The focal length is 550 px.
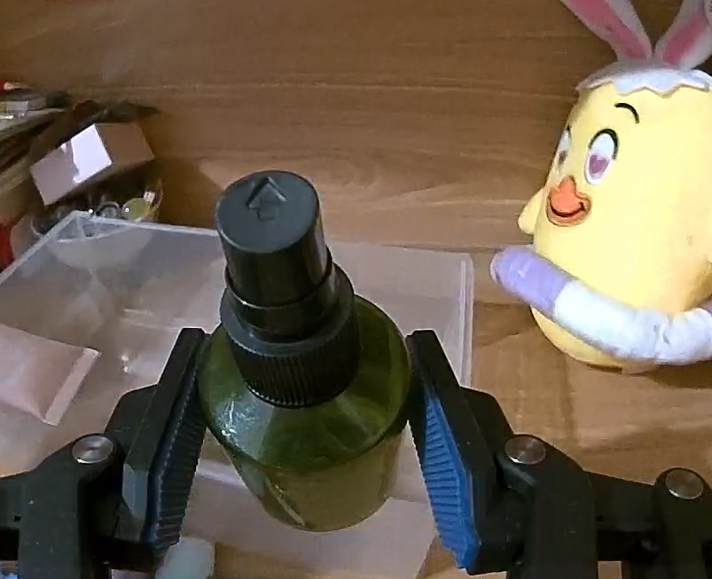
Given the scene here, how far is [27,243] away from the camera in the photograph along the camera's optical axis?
1.244 ft

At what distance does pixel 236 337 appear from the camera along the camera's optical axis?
0.277ft

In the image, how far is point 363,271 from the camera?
12.40 inches

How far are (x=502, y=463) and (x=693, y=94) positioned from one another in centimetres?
25.1

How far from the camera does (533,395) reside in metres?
0.311

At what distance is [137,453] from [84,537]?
0.75 inches

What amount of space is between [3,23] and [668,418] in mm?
586

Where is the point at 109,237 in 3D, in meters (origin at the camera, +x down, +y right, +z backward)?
(-0.031, -0.160, -0.331)

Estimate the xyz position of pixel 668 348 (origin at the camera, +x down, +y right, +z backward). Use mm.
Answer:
(33, 151, -233)

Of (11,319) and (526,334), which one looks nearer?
(11,319)

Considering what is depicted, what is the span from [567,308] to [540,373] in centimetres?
7.9

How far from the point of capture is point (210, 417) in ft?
0.320

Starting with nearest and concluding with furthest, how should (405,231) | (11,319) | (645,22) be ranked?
(11,319), (645,22), (405,231)

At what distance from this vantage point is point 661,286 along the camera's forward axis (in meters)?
0.246

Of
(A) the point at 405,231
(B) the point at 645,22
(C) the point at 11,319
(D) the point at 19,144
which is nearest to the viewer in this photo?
(C) the point at 11,319

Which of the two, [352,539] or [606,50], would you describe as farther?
[606,50]

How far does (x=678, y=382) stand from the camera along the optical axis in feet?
1.005

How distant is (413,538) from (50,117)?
1.255ft

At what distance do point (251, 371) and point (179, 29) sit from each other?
0.359 meters

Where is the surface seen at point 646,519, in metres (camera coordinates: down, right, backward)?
(0.037, 0.045, -0.071)

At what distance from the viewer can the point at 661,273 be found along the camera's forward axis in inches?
9.65

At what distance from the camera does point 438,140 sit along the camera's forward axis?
38.9cm

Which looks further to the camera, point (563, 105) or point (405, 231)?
point (405, 231)
